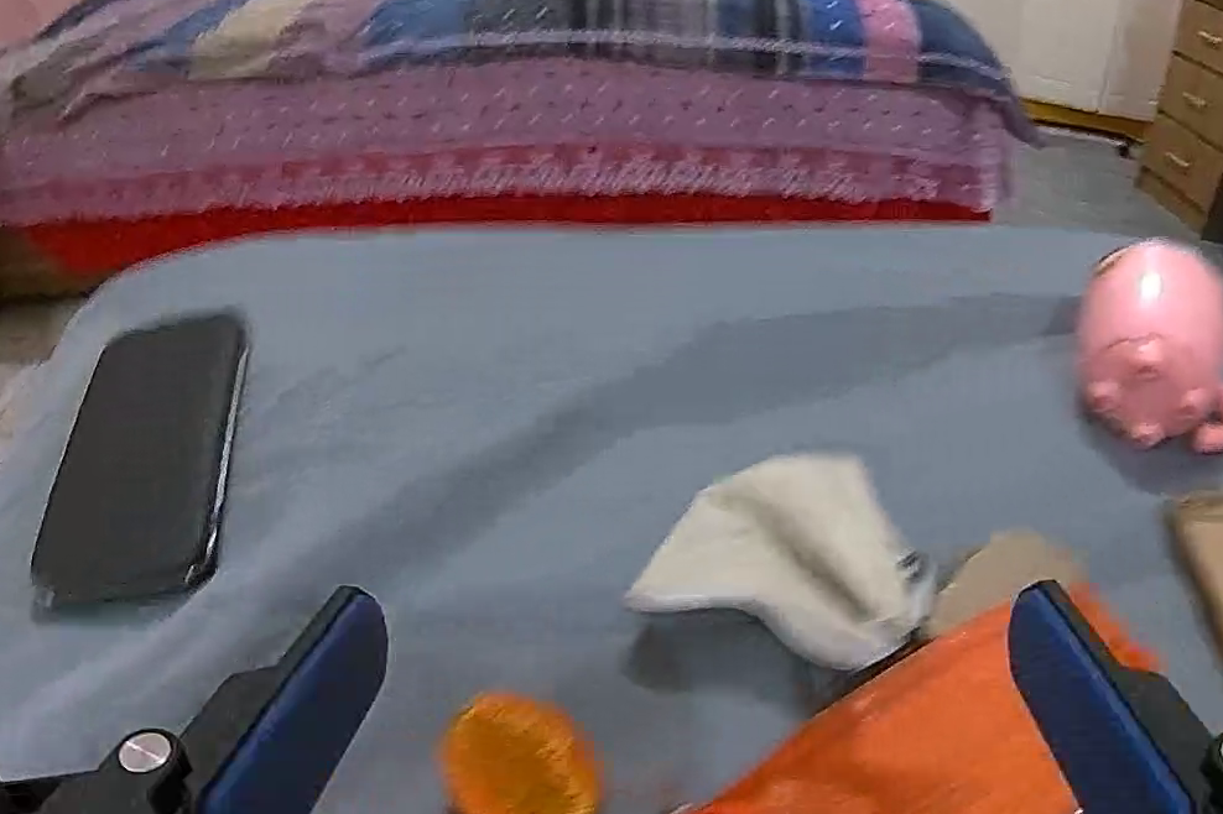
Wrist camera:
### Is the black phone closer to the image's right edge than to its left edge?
no

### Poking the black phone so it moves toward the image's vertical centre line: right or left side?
left

